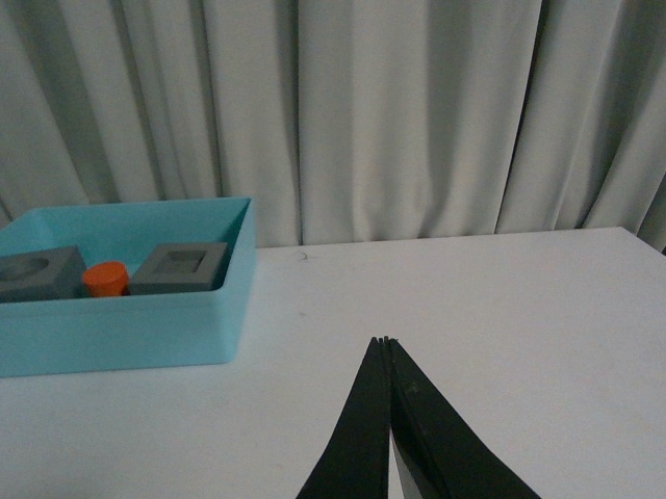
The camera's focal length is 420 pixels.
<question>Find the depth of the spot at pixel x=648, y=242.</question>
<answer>About 70.6 cm.</answer>
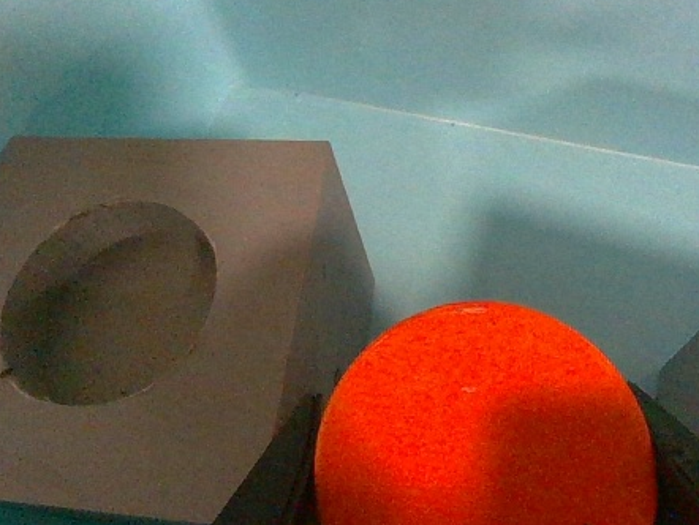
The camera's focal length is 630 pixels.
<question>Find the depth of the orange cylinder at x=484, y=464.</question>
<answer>About 8.0 cm.</answer>
